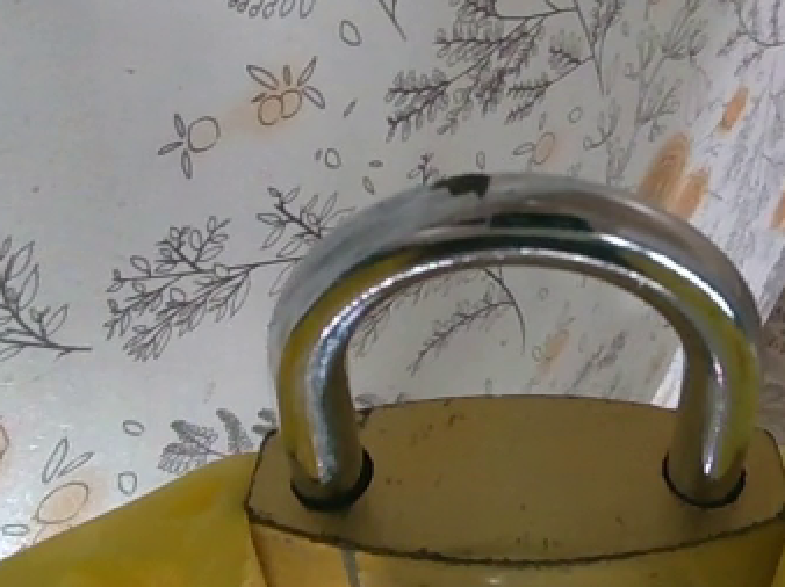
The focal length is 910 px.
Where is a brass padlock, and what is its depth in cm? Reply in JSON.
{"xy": [491, 564], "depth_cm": 7.6}
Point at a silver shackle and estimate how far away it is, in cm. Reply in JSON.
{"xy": [481, 221], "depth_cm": 6.9}
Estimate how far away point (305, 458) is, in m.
0.079
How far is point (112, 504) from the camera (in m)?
0.152
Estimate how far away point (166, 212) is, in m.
0.134
